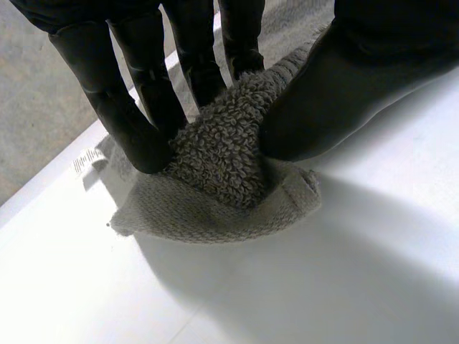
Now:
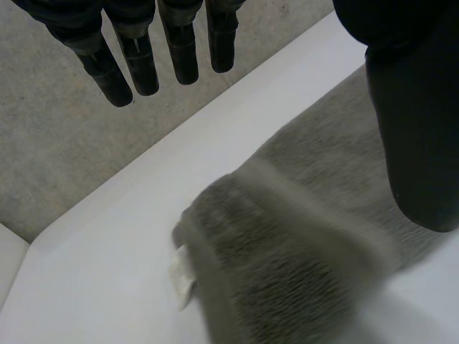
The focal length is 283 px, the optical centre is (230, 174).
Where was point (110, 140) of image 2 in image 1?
[61, 103]
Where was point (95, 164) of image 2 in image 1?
[47, 132]
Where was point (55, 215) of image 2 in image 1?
[8, 193]
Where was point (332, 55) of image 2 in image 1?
out of view
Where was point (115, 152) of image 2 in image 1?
[69, 116]
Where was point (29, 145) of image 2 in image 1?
out of view
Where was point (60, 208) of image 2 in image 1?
[13, 184]
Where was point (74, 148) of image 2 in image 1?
[18, 115]
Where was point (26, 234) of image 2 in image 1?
out of view
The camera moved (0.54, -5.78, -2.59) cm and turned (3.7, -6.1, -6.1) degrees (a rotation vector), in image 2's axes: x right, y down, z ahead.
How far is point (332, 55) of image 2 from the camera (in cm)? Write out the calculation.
In image 1: out of view, so can't triangulate
Depth ≈ 53.1 cm
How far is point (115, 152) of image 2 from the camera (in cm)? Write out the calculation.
In image 1: (69, 116)
Lens distortion: small
With the camera's turn undone = (69, 116) rotated by (-3.7, 6.1, 6.1) degrees = (114, 123)
Disparity in y = 123 − 152 = -29 px
Pixels from centre = 123 − 174 = -51 px
Depth = (focal length × move down − pixels from centre × move ahead) / disparity = (283 × (-5.78) − (-51) × (-2.59)) / (-29) = (-1635.74 − 132.09) / (-29) = -1767.83 / (-29) = 61.0 cm
